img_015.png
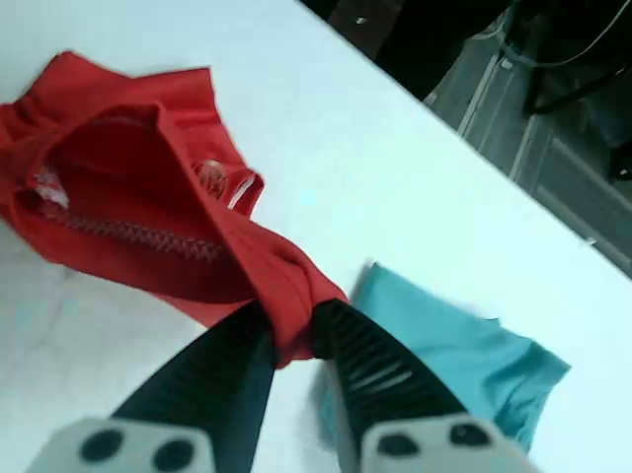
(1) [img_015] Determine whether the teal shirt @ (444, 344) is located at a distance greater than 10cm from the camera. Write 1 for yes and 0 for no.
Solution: 1
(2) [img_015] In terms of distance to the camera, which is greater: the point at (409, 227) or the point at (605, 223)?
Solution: point at (605, 223)
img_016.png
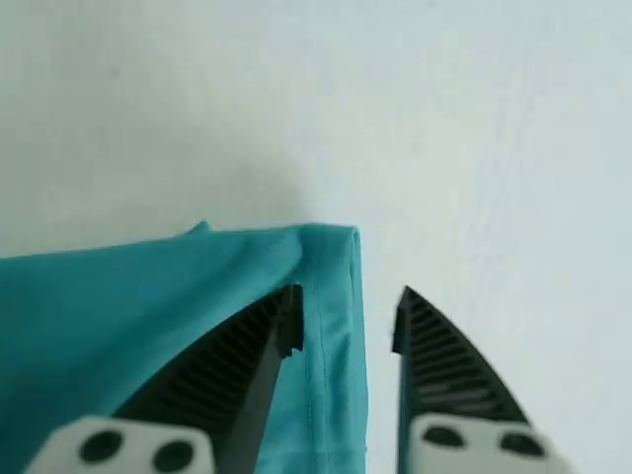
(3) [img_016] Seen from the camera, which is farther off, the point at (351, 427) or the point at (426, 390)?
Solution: point at (351, 427)
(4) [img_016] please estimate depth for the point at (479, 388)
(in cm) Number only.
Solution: 9.0
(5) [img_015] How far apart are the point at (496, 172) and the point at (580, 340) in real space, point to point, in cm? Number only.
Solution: 17.3
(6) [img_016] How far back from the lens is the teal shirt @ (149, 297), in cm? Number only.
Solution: 19.1
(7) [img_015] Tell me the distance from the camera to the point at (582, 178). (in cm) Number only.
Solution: 157.5
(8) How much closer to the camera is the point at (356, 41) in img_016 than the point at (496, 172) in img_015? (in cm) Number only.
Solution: 22.5
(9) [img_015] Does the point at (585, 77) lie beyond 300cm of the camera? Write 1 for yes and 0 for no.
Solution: 0
